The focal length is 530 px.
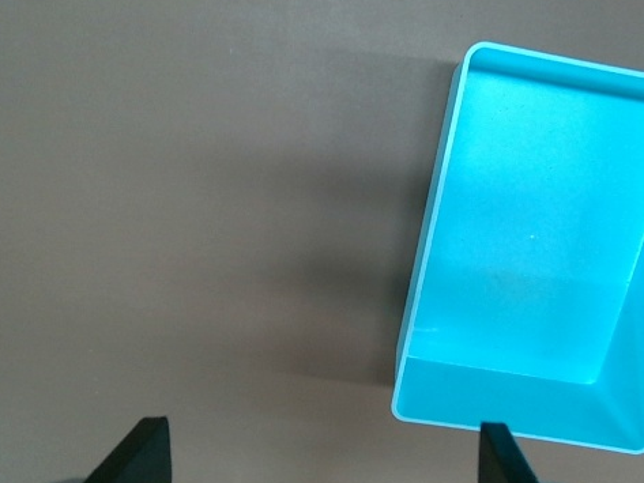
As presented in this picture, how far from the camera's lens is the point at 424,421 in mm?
459

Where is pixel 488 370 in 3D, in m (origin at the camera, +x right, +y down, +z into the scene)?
(0.177, 0.138, 0.548)

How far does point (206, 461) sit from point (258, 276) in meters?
0.236

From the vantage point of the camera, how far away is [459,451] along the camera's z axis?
580 millimetres

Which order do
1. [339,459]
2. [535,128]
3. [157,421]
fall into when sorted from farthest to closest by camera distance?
1. [339,459]
2. [535,128]
3. [157,421]

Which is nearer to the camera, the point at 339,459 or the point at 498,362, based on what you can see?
the point at 498,362

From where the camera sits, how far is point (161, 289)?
0.552 metres

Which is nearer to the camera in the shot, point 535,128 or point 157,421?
point 157,421

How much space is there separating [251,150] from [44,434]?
405 millimetres

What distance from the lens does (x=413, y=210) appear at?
509 mm

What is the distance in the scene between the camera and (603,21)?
44.8 cm

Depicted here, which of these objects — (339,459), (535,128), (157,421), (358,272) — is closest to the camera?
(157,421)

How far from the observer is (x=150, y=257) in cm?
54.4

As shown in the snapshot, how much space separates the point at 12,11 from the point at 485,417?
56.1 cm

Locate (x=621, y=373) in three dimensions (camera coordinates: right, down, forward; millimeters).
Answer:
(302, 133, 506)

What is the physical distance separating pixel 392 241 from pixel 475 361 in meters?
0.161

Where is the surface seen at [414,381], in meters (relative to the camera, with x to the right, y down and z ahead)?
(0.092, 0.139, 0.515)

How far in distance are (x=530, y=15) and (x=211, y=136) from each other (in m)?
0.310

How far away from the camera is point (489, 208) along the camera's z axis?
50.4 cm

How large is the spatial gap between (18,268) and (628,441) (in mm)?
619

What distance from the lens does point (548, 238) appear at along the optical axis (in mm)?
507

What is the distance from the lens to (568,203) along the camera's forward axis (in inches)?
19.52
